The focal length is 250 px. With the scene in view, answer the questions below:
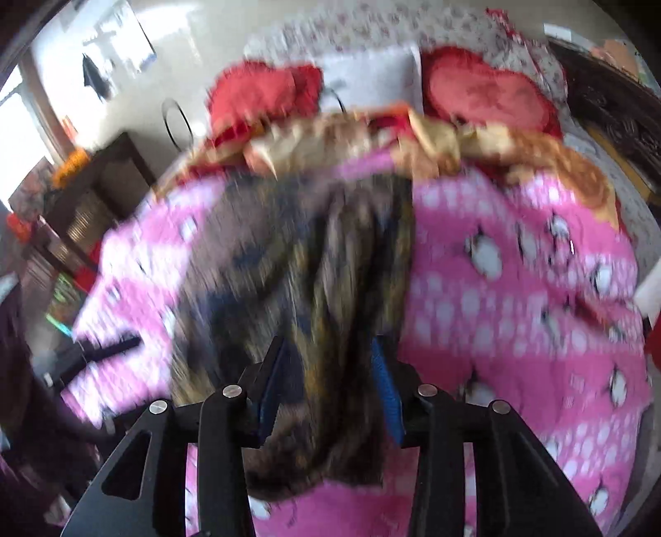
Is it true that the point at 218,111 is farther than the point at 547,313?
Yes

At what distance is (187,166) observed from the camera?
35.8cm

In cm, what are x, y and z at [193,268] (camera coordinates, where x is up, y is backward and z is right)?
(0.8, -21.7, -13.1)

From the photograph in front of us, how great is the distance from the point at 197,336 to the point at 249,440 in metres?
0.165

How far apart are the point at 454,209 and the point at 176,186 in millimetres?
436

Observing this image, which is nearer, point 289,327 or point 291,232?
point 289,327

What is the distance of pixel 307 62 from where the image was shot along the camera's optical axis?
0.544 m

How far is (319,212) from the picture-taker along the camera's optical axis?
0.652 feet

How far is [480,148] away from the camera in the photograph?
0.296 metres

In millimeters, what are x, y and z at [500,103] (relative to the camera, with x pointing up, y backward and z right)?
(438, -417, 424)

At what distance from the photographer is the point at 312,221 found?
0.639 ft

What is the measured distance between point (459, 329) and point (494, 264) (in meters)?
0.067

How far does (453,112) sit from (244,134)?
0.521 metres

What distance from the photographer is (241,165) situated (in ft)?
1.143

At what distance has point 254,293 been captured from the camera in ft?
0.614

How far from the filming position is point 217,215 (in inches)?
9.32

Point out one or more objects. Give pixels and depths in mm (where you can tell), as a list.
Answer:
- garment (289,256): 185 mm
- dark table (108,174)

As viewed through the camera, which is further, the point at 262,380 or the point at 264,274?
the point at 264,274
